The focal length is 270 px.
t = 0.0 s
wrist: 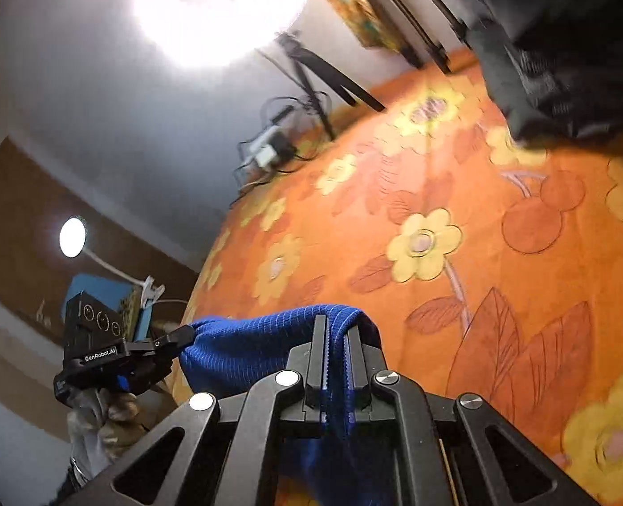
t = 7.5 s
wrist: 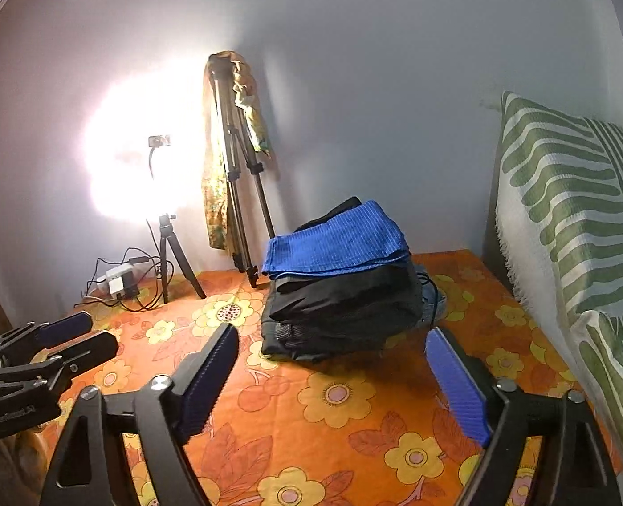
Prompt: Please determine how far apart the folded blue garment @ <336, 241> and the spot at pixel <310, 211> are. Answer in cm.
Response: 21.1 cm

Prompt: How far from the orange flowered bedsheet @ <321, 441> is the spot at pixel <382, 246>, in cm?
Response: 27.9 cm

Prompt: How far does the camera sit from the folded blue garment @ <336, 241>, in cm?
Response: 43.7 cm

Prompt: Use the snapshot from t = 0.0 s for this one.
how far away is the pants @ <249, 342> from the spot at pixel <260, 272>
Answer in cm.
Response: 22.5 cm

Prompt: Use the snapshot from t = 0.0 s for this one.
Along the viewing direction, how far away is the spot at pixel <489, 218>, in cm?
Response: 17.3 cm

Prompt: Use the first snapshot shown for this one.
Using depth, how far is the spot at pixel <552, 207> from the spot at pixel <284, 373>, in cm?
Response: 19.7 cm

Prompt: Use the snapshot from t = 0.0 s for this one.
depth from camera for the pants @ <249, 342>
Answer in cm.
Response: 17.8 cm

